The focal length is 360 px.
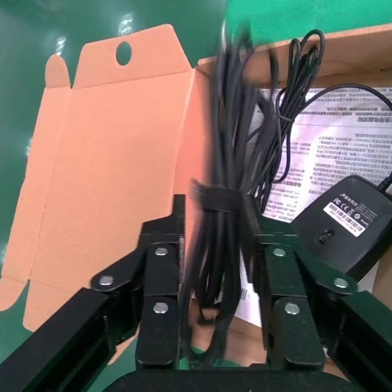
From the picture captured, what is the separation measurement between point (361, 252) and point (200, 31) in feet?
0.859

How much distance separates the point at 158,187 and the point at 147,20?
206 mm

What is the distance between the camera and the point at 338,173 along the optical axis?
0.859 ft

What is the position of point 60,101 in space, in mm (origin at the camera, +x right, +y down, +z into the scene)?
(-165, -116, 432)

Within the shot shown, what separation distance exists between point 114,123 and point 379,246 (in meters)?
0.275

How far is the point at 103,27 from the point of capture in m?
0.443

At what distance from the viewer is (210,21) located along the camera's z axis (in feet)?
1.153

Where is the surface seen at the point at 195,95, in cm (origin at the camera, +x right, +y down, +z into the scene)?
(0.0, -9.1, 32.3)

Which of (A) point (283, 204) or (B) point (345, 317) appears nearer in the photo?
(B) point (345, 317)

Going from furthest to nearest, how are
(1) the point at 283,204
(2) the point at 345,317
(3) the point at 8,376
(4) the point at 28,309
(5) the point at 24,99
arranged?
1. (5) the point at 24,99
2. (4) the point at 28,309
3. (1) the point at 283,204
4. (2) the point at 345,317
5. (3) the point at 8,376

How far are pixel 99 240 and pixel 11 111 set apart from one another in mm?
308

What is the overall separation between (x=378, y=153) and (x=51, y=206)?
1.105 feet

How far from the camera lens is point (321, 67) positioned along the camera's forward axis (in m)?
0.266

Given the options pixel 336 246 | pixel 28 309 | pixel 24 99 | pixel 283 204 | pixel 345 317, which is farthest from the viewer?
pixel 24 99

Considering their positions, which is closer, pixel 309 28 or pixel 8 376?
pixel 8 376

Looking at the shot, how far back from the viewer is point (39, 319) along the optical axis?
1.251ft

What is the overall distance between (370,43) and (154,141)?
7.66 inches

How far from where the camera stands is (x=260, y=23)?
0.319m

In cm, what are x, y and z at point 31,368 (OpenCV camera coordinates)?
(-3.5, 3.7, 7.5)

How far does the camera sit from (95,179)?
0.375 m

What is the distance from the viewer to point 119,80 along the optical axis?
383 mm

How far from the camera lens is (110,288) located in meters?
0.102

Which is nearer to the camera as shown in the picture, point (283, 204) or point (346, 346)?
point (346, 346)
